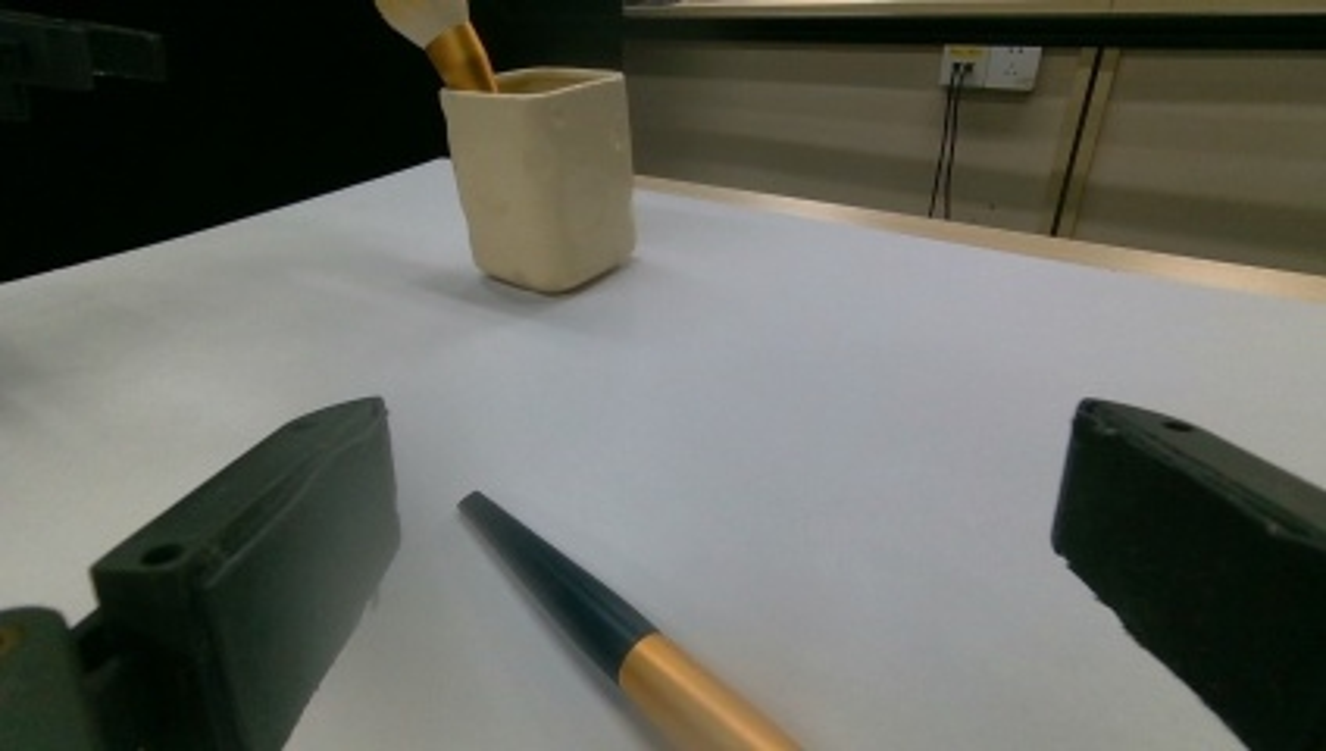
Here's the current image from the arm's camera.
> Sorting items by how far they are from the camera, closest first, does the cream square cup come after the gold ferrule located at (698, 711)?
yes
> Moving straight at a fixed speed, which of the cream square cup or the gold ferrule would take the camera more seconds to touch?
the cream square cup
